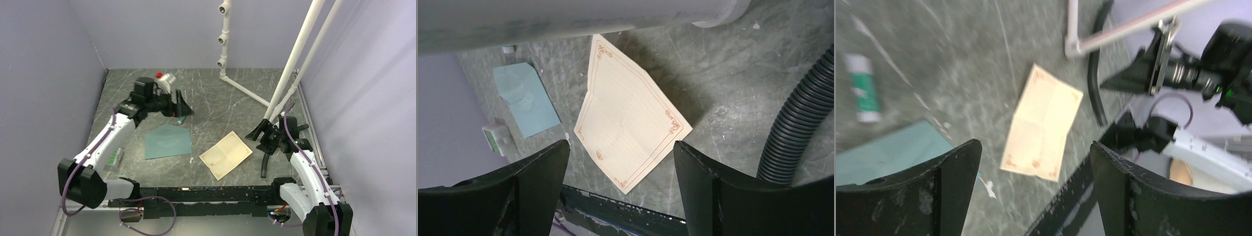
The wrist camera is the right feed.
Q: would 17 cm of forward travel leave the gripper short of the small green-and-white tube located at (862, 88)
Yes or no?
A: no
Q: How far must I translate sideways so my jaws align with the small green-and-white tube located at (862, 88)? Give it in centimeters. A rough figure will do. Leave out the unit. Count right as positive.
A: -22
